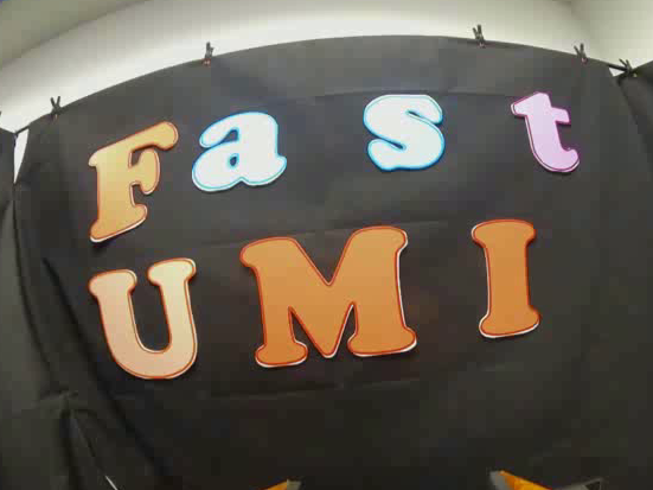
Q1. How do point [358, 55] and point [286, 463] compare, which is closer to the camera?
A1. point [286, 463]

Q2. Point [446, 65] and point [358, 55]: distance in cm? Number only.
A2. 24.6

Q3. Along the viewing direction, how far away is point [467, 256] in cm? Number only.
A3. 86.3

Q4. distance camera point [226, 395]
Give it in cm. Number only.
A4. 84.0

